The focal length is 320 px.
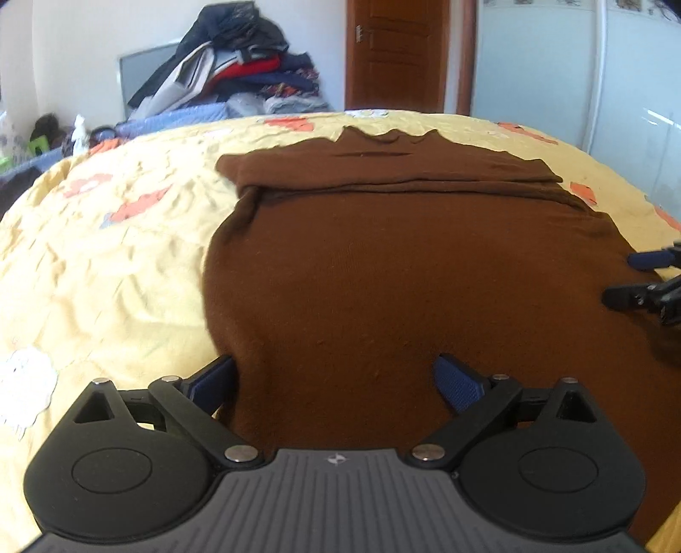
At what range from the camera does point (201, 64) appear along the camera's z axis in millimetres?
1329

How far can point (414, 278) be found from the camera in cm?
19.7

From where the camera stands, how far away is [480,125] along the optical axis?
62.8 centimetres

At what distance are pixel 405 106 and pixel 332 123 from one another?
201.0 cm

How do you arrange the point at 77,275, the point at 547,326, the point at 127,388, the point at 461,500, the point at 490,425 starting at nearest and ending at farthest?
1. the point at 461,500
2. the point at 490,425
3. the point at 127,388
4. the point at 547,326
5. the point at 77,275

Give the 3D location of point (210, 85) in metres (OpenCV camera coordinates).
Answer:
(-0.717, -1.117, 1.447)

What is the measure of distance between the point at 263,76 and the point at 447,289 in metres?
1.911

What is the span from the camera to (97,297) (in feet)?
0.591

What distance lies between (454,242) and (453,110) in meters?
2.424

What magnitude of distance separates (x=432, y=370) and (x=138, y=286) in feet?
0.633

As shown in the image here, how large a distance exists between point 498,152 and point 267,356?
0.471m

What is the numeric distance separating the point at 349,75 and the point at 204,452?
2.444 m

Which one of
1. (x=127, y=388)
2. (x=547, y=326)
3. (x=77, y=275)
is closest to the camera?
(x=127, y=388)

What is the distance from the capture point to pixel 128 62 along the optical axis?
4.874 feet

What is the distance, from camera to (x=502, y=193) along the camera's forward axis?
0.308 metres

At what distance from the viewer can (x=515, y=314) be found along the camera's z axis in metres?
0.171

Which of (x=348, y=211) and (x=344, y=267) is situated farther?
(x=348, y=211)

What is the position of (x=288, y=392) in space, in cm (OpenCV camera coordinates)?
(-2.2, 4.9, 13.5)

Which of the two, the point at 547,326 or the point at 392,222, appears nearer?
the point at 547,326

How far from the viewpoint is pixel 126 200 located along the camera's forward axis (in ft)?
0.990

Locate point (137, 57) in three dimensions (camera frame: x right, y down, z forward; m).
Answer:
(-1.412, -1.599, 1.484)

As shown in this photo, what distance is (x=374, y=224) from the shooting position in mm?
247
